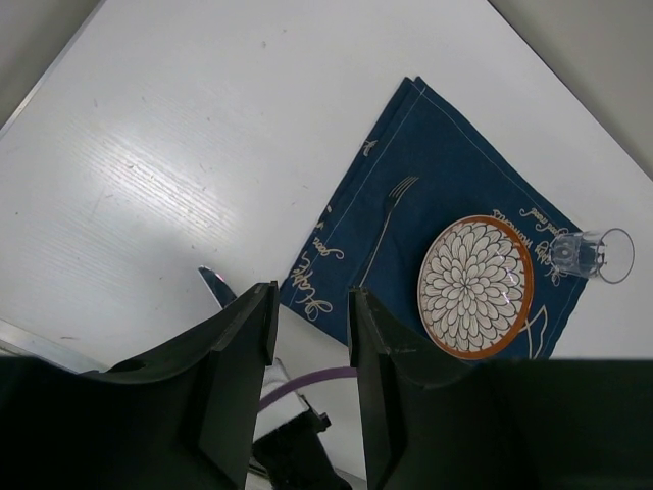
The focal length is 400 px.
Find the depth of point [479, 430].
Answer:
1.4 in
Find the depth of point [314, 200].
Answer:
20.2 in
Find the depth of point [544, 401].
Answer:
1.3 in
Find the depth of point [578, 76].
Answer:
25.0 in
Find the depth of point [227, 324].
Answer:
4.1 in
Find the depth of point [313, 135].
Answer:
20.0 in
